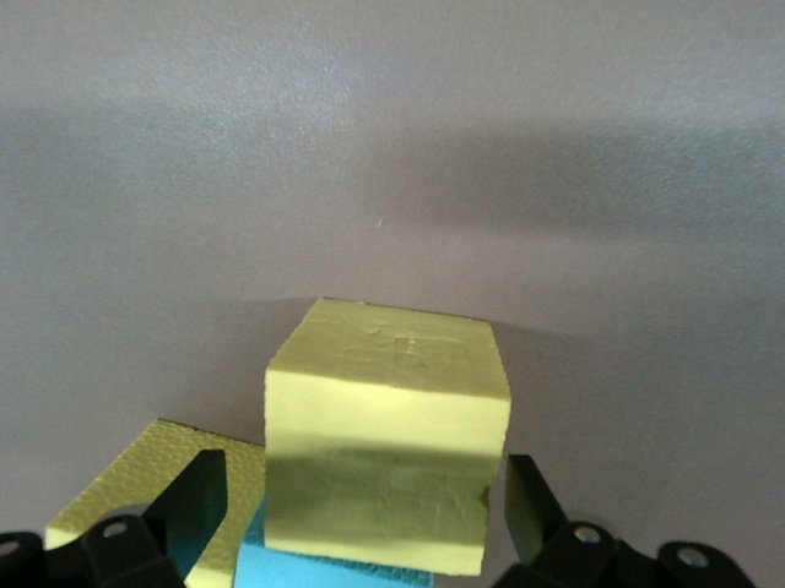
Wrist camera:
| width of the yellow block at x=388, y=398 in scene | 62mm. |
| the yellow block at x=388, y=398 distance to camera | 120mm. |
